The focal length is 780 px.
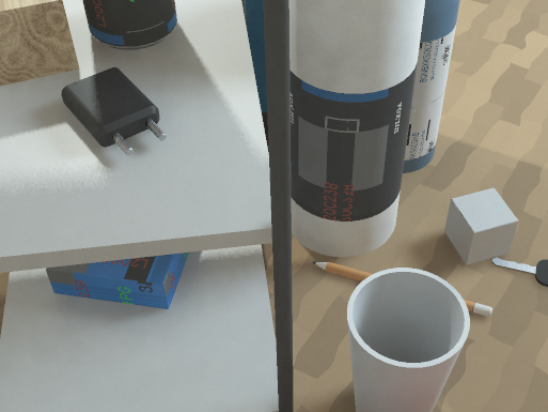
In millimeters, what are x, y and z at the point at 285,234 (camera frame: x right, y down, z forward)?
(6, 14, 364)

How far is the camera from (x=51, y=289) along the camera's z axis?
0.56 meters

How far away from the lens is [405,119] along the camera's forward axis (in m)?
0.52

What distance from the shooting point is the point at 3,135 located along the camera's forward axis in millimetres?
417

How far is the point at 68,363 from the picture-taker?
517 mm

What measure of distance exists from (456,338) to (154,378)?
0.20 meters

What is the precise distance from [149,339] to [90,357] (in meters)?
0.04

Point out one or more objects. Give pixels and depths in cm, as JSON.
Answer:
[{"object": "charger", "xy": [111, 108], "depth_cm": 40.8}, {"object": "cube", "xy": [22, 21], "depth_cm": 42.5}, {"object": "block", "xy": [480, 226], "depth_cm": 55.7}, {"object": "key", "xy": [542, 272], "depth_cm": 56.9}]

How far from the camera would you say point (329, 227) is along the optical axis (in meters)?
0.57

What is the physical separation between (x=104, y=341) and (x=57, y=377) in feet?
0.12

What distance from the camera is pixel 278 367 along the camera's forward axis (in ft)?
1.47

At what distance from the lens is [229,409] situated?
1.607 ft

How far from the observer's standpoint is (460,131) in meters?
0.69

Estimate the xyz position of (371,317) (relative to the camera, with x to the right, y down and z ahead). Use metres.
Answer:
(0.059, 0.067, 0.464)

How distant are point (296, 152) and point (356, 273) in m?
0.10
